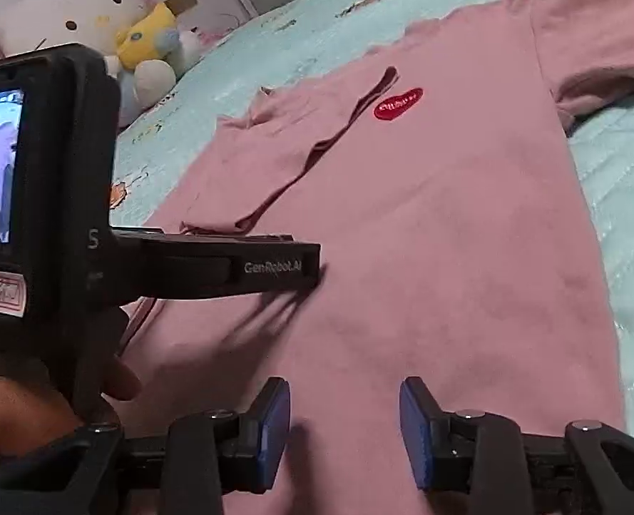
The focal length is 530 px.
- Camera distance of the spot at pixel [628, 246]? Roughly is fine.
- 149 mm
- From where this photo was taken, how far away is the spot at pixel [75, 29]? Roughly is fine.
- 1285 mm
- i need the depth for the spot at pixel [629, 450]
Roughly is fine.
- 75 mm
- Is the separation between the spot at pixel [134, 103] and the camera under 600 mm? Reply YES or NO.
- NO
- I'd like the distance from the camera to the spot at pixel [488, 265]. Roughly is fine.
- 176 mm
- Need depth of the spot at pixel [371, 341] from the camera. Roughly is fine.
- 184 mm
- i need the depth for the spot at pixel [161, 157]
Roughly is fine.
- 704 mm
